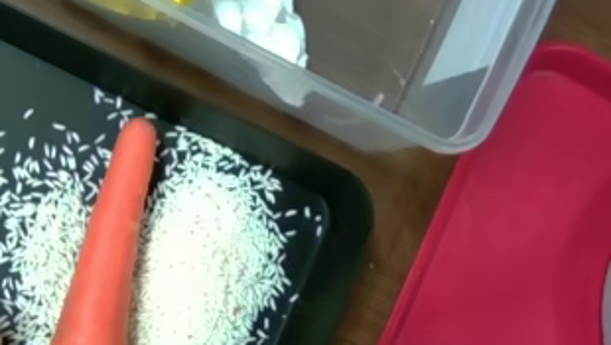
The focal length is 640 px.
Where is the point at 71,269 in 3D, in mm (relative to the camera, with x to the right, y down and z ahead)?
(-120, 50, 317)

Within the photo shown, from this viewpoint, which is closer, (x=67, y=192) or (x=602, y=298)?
(x=67, y=192)

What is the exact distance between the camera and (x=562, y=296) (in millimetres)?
396

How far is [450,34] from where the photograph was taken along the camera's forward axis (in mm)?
367

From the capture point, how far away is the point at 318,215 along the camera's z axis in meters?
0.357

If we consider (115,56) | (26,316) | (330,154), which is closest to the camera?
(26,316)

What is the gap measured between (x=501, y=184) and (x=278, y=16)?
166 millimetres

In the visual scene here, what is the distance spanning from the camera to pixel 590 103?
1.353 ft

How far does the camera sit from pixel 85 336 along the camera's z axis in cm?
28.5

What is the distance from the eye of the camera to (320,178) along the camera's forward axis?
0.347 m

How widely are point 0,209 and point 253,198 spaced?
132 mm

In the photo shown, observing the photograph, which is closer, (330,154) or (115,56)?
(115,56)

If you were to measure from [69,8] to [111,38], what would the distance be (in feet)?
0.087

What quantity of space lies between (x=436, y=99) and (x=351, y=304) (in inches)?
4.76

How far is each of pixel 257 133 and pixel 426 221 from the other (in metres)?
0.114

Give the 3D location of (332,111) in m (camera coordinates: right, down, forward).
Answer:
(0.011, -0.028, 0.296)

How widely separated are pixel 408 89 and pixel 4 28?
0.223m

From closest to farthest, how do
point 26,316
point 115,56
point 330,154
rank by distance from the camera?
1. point 26,316
2. point 115,56
3. point 330,154

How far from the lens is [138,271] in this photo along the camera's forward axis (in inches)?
12.80

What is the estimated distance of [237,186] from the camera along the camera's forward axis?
34.6 cm

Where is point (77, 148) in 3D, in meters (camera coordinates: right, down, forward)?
(-0.120, -0.012, 0.325)

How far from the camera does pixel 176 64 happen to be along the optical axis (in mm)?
343
